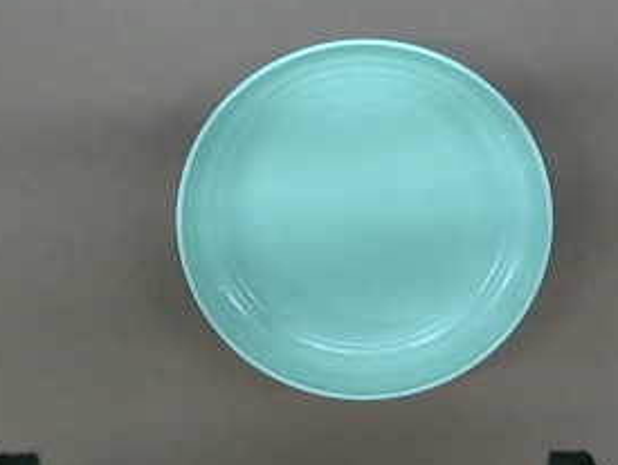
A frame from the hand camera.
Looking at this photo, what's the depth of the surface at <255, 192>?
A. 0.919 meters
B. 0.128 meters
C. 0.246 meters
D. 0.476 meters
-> D
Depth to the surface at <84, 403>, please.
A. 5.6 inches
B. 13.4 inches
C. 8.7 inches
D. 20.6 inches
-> D
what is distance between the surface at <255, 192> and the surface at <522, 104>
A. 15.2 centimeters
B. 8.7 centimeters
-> A
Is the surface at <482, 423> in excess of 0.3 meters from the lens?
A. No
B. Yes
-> B
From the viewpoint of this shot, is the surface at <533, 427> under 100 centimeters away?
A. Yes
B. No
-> A
